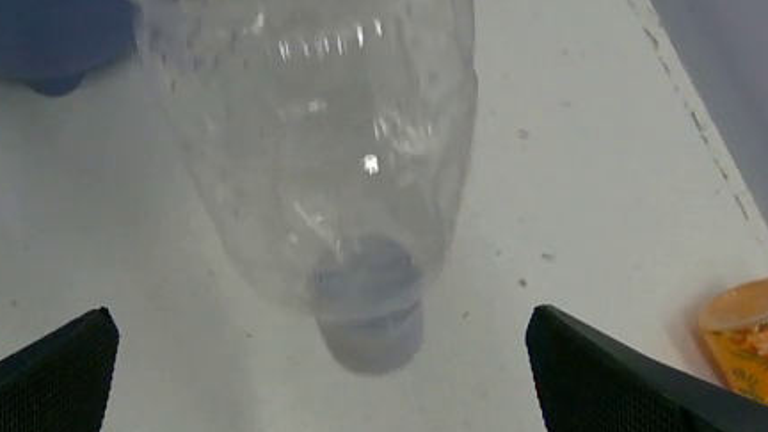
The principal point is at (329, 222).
What are the components, in cm, of the vector that starts at the fingertips and ends at the orange bottle? Use camera axes x right, y up, z backward.
Answer:
(25.9, -4.9, -25.7)
